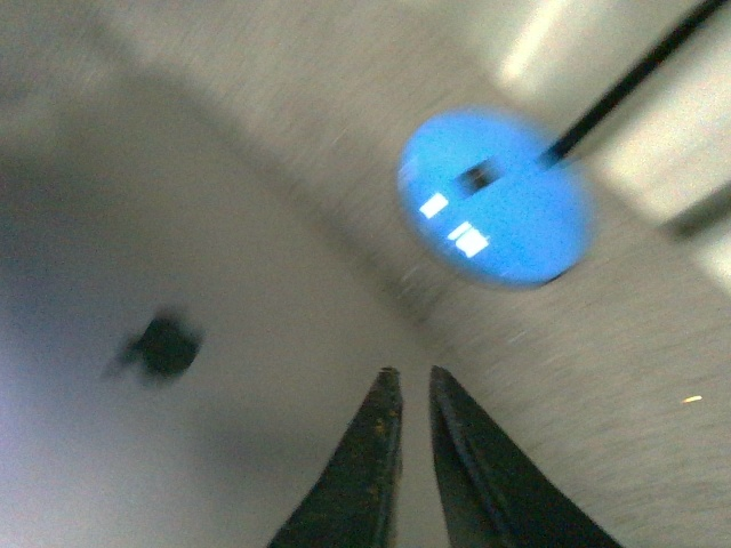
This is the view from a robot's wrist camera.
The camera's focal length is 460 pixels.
### Along the viewing direction, how far away is the lid @ x=173, y=319? Tell me briefly.
It's roughly 21.2 centimeters from the lens.

### Nearer to camera: the surface at x=498, y=464, or the surface at x=308, y=336? Tell me briefly.
The surface at x=498, y=464, by the look of it.

### At what distance from the camera does the surface at x=170, y=304 appear? Tell me briefly.
That's 21.6 centimeters.

### Depth estimate for the surface at x=260, y=125, please. Tell me briefly.
Roughly 29.3 centimeters.

